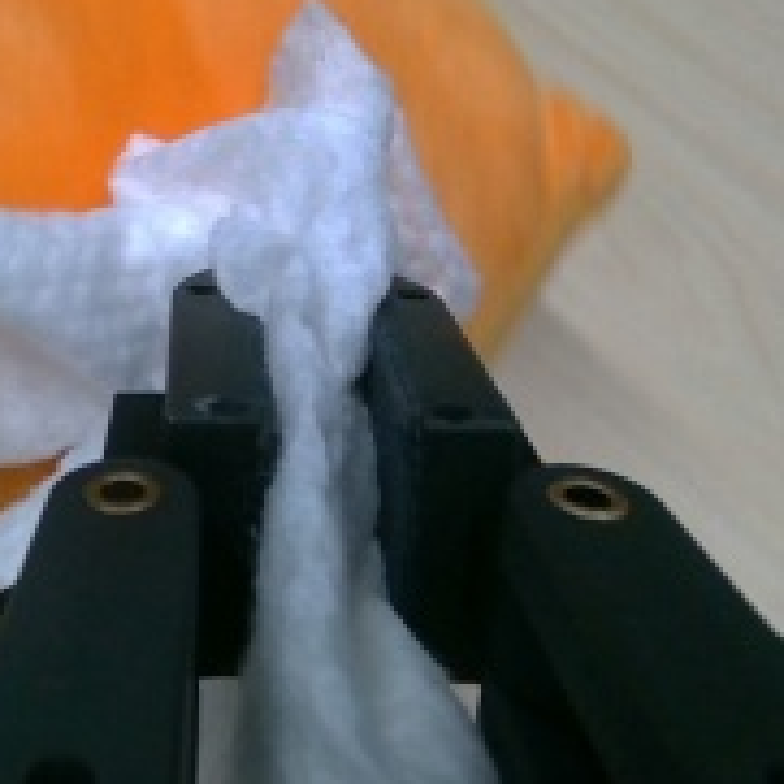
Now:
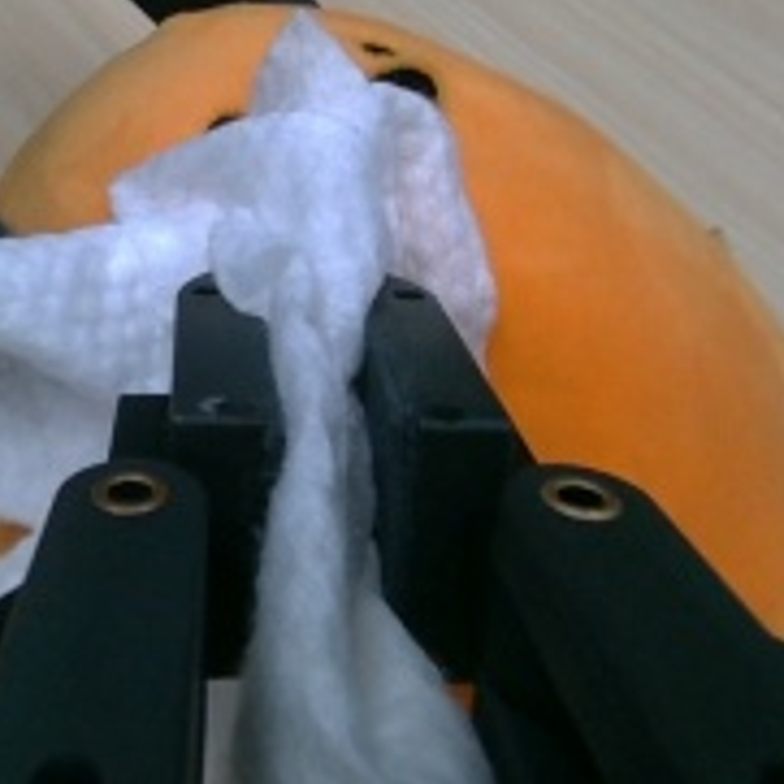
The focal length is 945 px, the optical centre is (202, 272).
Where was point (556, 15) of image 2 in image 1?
out of view
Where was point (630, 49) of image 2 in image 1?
out of view
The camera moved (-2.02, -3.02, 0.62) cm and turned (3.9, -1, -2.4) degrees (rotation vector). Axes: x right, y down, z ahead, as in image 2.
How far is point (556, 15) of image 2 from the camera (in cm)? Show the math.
Match in image 1: out of view, so can't triangulate
Depth by eye: about 33.1 cm
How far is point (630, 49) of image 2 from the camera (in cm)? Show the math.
Match in image 1: out of view, so can't triangulate
Depth by eye: about 32.1 cm
